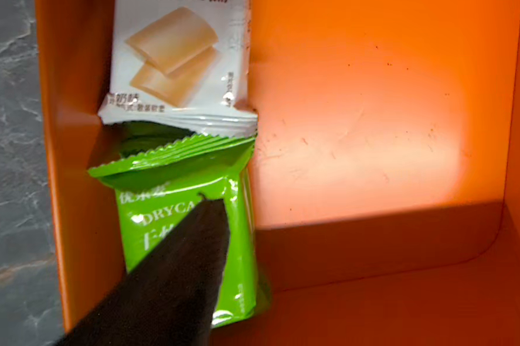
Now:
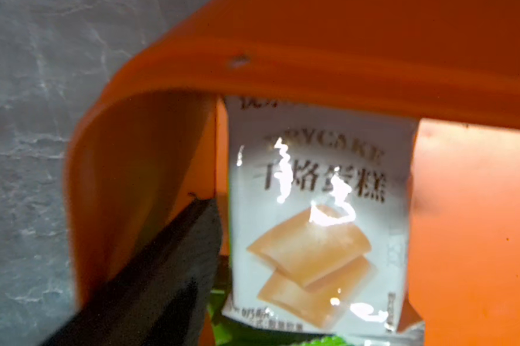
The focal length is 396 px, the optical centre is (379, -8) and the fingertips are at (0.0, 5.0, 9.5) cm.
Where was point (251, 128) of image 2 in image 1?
out of view
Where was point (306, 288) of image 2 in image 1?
[168, 75]
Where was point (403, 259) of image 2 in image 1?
[240, 47]
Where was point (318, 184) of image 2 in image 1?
out of view
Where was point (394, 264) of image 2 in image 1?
[233, 49]
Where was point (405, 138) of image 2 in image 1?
out of view
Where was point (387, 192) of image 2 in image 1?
out of view
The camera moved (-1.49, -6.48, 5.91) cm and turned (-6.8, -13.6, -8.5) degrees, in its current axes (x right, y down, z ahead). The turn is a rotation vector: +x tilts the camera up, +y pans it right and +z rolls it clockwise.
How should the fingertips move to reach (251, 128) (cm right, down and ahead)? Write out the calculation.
In image 1: out of view, so can't triangulate
Depth ≈ 8.5 cm
Right of the camera ≈ -2.8 cm
Down from the camera ≈ 2.7 cm
From the fingertips = (right, down, depth) - fingertips = (-2.8, 2.7, 8.5) - (0.0, 5.0, 9.5) = (-2.8, -2.3, -1.0) cm
Between the fingers? no
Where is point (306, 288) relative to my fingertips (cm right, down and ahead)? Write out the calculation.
In image 1: (168, 75)
Lens distortion: small
With the camera's turn undone = (168, 75) rotated by (6.8, 13.6, 8.5) degrees = (273, 0)
Disparity in y = 0 - 288 = -288 px
Pixels from centre = 0 - (-8) = 8 px
Depth = (focal length × move down - pixels from centre × move ahead) / disparity = (396 × (-6.48) - 8 × 5.91) / (-288) = (-2566.08 - 47.28) / (-288) = -2613.36 / (-288) = 9.1 cm
Right of the camera ≈ -1.7 cm
Down from the camera ≈ 6.4 cm
From the fingertips = (right, down, depth) - fingertips = (-1.7, 6.4, 9.1) - (0.0, 5.0, 9.5) = (-1.7, 1.4, -0.4) cm
Between the fingers? yes
